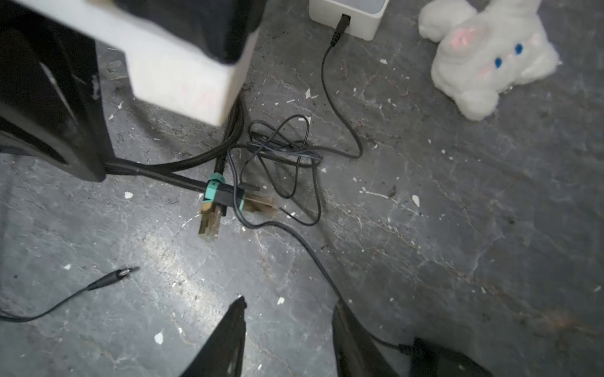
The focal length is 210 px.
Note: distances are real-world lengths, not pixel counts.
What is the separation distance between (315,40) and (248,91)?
82mm

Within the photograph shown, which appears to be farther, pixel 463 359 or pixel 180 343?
pixel 180 343

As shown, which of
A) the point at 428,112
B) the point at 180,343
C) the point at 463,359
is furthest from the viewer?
the point at 428,112

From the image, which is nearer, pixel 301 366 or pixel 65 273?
pixel 301 366

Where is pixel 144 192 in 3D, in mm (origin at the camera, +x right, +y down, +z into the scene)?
(-128, 3, 185)

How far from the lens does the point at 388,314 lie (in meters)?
0.157

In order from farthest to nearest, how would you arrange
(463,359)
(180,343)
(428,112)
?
(428,112), (180,343), (463,359)

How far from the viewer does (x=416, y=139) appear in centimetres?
18.1

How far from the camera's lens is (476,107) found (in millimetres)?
161

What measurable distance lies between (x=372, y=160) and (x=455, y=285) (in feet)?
0.352

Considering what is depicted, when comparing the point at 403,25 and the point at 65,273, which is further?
the point at 403,25

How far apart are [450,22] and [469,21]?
0.064 ft

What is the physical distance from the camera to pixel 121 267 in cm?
17.4

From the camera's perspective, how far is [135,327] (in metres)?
0.165

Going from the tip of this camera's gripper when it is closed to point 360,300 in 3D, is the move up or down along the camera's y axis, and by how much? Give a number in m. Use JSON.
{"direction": "down", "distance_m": 0.028}

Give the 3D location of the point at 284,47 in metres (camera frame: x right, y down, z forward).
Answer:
(-0.006, -0.129, 0.205)

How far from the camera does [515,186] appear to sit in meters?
0.169

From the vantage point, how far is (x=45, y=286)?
175mm

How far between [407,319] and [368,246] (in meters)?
0.055

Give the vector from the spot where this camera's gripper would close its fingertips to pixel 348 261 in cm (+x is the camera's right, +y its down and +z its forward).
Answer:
(4.6, 0.3, 7.1)

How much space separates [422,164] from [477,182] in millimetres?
44

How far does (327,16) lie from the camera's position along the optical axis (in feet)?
0.648

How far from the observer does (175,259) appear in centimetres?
17.3

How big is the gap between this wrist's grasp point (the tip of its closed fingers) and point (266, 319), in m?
0.080

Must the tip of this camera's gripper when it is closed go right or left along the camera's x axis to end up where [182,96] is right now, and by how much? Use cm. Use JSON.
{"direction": "left", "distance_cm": 2.8}

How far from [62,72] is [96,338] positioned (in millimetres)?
183

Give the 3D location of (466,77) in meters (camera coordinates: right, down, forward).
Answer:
(0.133, -0.079, 0.158)
